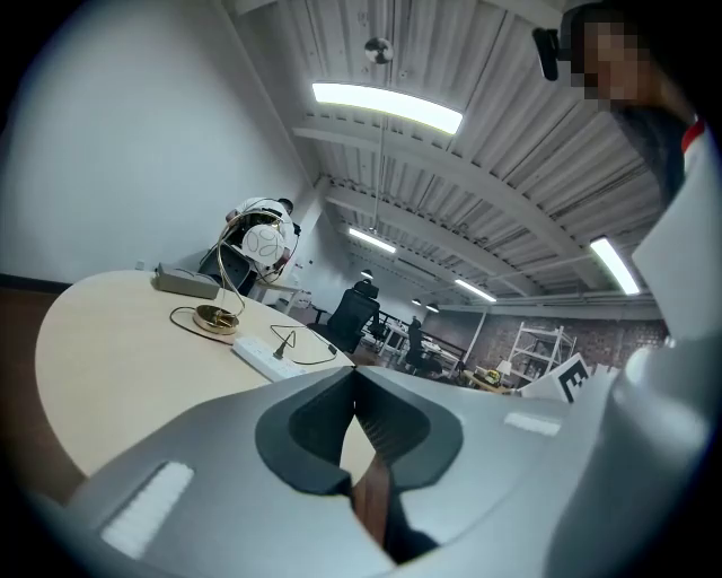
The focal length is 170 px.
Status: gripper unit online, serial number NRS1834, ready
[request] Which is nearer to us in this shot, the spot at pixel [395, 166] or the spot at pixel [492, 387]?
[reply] the spot at pixel [492, 387]
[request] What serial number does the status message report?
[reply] The reported serial number is NRS1834.
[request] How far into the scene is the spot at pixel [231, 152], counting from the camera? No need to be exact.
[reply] 1.3 meters
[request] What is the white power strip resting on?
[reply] The light wood tabletop
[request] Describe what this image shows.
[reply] A fisheye view past a gripper with dark jaws, looking over a light wood table with a power strip and cables in a large workspace.
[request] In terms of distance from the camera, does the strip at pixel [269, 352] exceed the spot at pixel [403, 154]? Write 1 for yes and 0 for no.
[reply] 0
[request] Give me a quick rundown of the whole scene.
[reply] It's a big indoor workspace with a ribbed, arched ceiling, long bright lights and a brick wall at the far end. A gripper fills the foreground next to a rounded wooden table holding cables and a power strip. Office chairs, desks and a white shelf rack sit further back, and a person with a pixelated face is at the upper right.
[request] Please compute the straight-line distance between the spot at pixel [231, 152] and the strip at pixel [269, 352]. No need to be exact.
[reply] 2.1 meters
